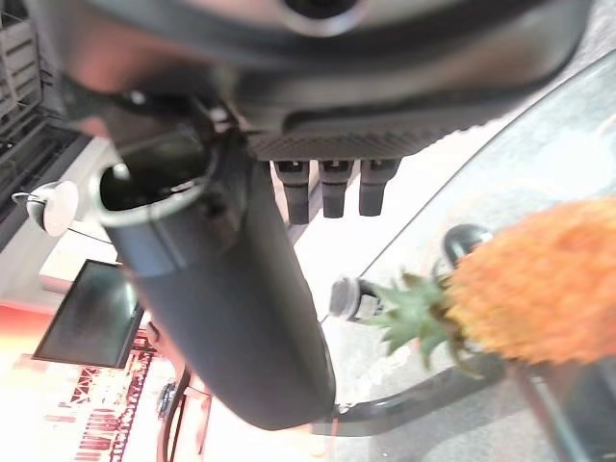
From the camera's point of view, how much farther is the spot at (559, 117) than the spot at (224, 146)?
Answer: Around 0.164 metres deeper.
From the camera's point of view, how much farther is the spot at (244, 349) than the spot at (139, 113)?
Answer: Around 0.024 metres deeper.
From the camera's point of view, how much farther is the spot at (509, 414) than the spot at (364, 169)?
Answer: Around 0.078 metres deeper.
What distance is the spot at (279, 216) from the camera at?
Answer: Looks like 0.076 metres.
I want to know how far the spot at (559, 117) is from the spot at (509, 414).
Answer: approx 0.221 metres
